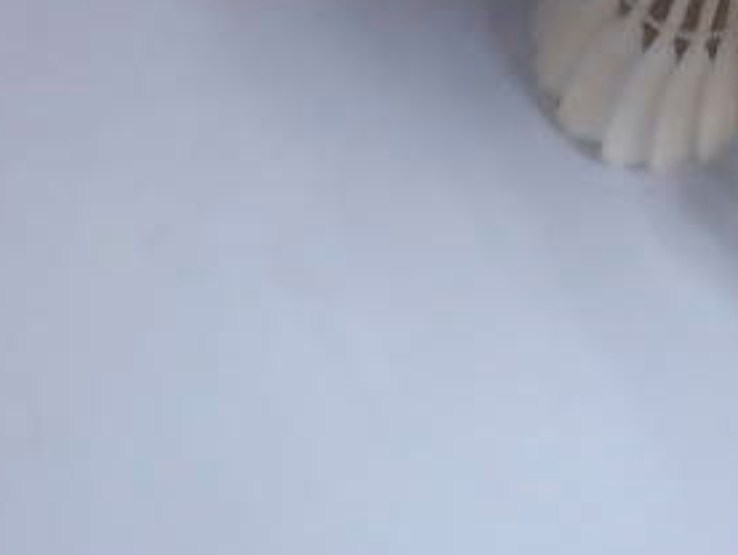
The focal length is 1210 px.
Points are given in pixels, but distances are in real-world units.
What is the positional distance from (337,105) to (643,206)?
0.074 meters

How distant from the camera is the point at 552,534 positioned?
258 mm

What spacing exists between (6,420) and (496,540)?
0.105 m

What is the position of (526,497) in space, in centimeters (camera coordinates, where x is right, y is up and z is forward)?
(3.4, -4.8, 26.1)

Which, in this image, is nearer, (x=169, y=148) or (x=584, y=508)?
(x=584, y=508)

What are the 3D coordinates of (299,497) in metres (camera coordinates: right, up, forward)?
(-0.015, -0.047, 0.262)

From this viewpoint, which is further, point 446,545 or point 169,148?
point 169,148

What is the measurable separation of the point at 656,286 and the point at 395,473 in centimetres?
7.3

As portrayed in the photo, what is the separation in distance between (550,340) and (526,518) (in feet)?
0.133

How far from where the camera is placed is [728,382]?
266 millimetres

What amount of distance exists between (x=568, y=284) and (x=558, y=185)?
2.4 cm

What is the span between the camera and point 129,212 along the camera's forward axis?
0.915 ft

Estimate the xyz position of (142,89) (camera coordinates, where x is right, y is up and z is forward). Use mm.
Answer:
(-49, 41, 287)

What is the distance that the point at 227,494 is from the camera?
262mm

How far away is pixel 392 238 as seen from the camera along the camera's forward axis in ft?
0.908

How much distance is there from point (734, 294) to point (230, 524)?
12.3 centimetres

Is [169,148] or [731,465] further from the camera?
[169,148]

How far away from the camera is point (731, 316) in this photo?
270mm

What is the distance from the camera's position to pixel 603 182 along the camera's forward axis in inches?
10.99

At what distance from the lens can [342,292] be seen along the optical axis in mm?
274

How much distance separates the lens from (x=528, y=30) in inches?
11.40
